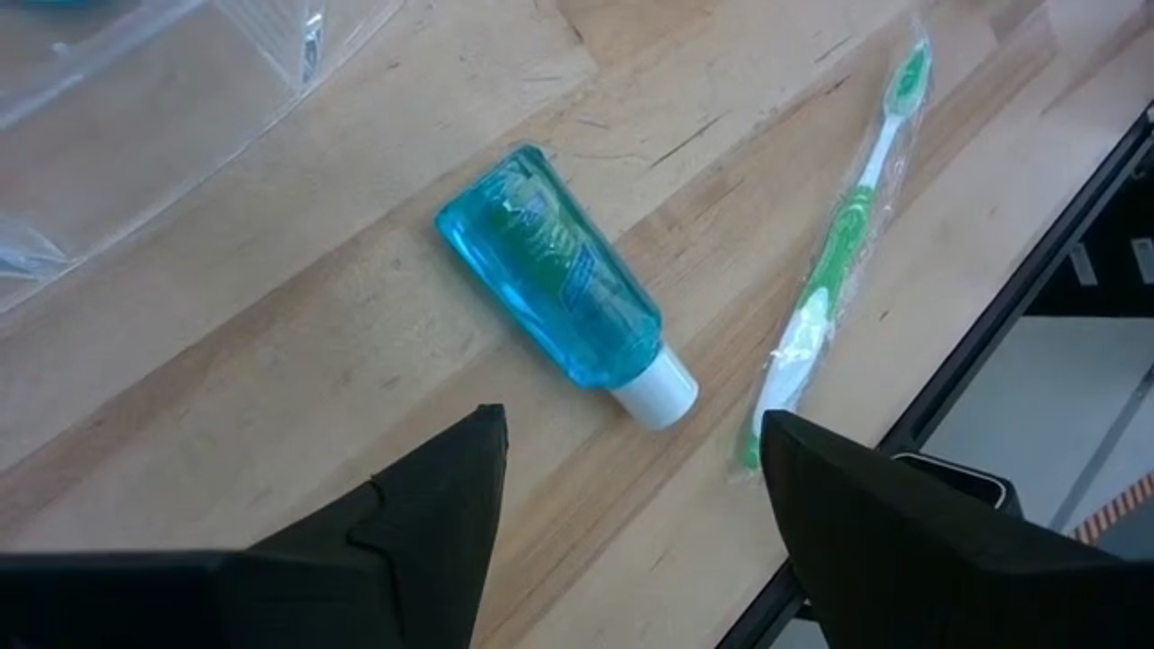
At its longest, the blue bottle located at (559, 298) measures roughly 3.5 inches.
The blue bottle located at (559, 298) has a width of 1.3 inches.
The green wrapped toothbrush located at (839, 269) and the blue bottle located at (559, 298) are 4.7 inches apart.
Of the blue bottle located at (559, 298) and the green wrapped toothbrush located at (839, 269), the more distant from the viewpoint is the green wrapped toothbrush.
